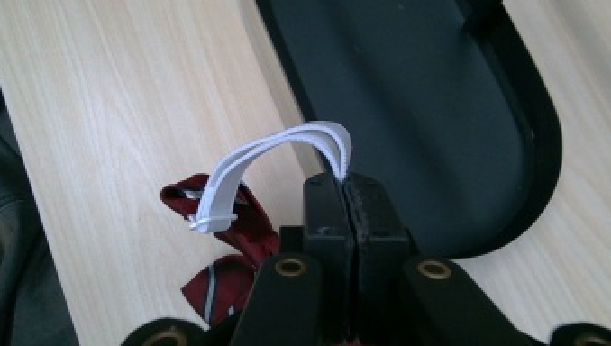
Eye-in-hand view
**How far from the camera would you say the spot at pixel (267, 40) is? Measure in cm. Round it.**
About 30 centimetres

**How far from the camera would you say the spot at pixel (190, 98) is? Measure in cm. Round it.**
About 29 centimetres

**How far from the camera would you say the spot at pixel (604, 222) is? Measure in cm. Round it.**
About 27 centimetres

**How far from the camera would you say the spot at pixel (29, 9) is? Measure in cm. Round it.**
About 30 centimetres

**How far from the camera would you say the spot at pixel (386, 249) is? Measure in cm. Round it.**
About 7 centimetres

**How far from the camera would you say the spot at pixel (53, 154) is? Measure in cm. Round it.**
About 28 centimetres

